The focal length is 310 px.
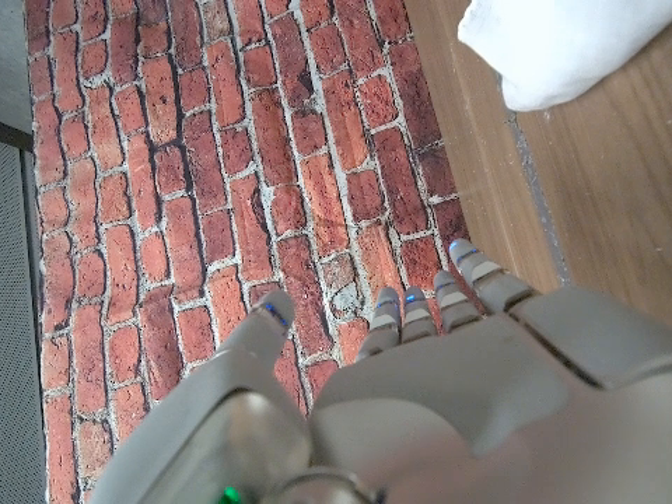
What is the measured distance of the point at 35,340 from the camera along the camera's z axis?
1.373m

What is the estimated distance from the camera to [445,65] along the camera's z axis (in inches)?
16.02

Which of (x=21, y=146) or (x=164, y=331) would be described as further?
(x=21, y=146)

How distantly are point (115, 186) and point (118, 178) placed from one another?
17 mm

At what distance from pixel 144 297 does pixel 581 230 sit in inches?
26.67

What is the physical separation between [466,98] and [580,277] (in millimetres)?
236

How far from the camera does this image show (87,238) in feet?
2.235

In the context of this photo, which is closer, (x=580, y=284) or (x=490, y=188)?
(x=580, y=284)

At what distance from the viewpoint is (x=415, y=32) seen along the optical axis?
1.763 feet

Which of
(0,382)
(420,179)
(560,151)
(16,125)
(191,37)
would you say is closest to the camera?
(560,151)

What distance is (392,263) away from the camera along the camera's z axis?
0.523m

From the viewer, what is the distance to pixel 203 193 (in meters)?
0.629

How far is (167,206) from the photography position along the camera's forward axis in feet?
2.115

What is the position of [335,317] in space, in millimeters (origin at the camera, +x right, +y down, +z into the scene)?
(1, 102, 535)

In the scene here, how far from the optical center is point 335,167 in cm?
58.1

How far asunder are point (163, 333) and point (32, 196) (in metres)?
1.352

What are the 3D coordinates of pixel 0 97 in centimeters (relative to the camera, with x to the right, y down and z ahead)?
(-123.7, -52.9, 132.2)

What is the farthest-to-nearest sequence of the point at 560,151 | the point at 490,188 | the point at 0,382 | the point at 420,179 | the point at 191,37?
the point at 0,382 > the point at 191,37 > the point at 420,179 > the point at 490,188 > the point at 560,151

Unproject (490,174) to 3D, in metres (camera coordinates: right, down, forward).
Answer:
(0.174, -0.080, 0.336)

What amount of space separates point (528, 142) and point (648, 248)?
0.122 metres

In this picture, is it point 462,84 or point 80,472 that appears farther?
point 80,472

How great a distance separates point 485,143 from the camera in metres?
0.330

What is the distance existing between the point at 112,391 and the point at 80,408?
0.205 feet
